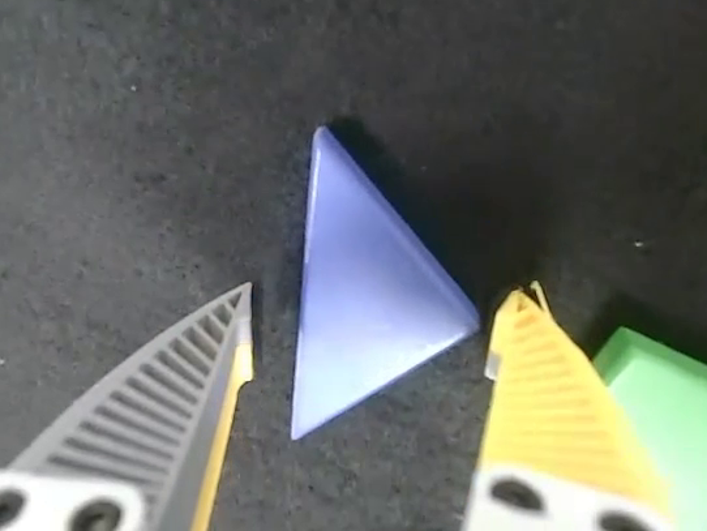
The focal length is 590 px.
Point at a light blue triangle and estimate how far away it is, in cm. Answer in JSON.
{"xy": [382, 308], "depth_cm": 10.0}
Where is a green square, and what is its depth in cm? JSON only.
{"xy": [665, 390], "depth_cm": 9.7}
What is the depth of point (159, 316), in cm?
11.4
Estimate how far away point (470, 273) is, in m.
0.10
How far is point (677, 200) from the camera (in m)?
0.09
